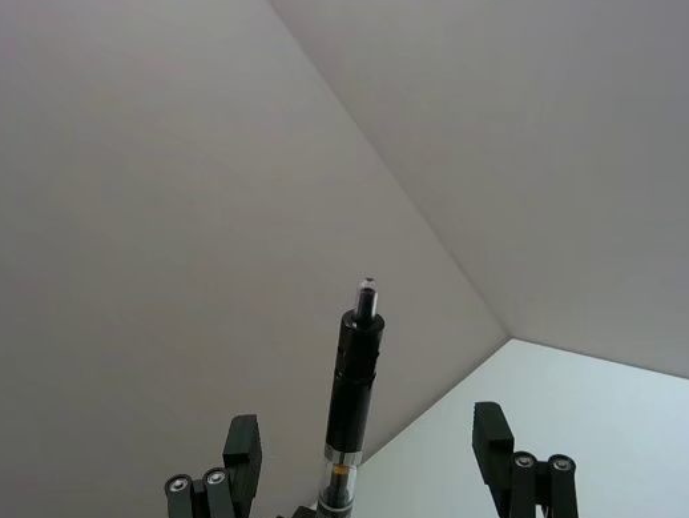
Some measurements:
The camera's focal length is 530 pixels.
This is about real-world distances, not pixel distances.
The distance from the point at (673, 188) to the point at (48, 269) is 67.4 cm.
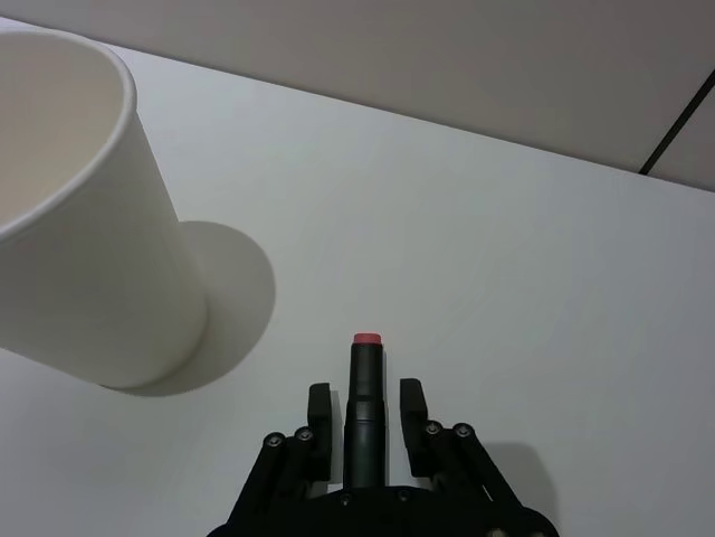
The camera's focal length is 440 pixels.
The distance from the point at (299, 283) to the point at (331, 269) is 1.7 cm.
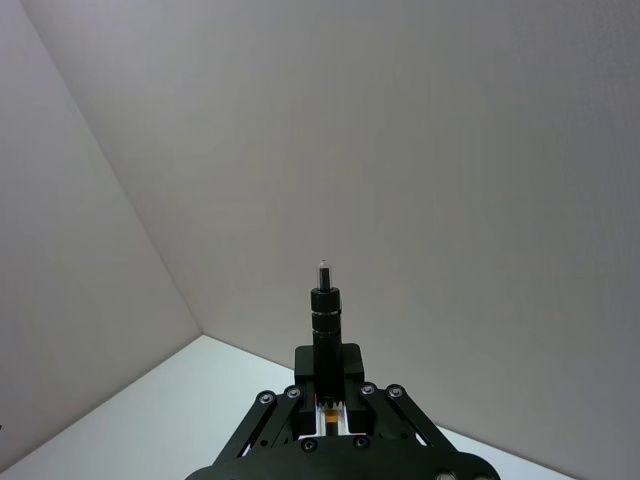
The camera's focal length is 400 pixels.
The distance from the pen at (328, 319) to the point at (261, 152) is 28.5 cm.
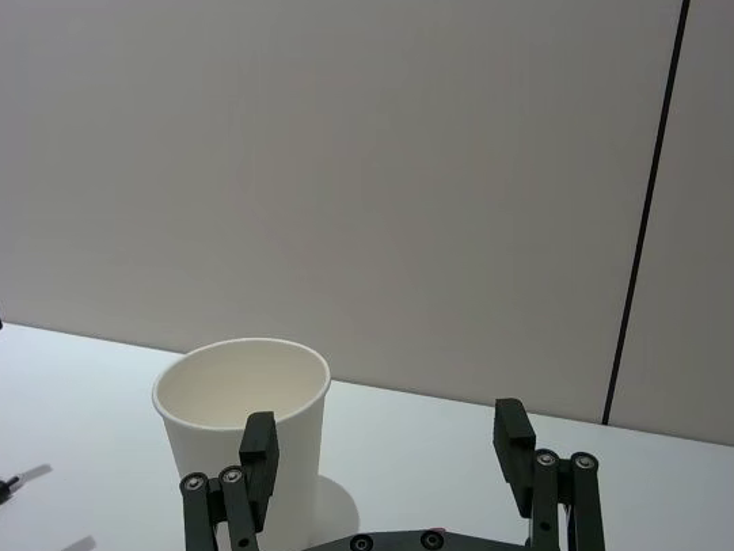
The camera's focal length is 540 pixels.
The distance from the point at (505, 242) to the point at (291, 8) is 23.0 cm.
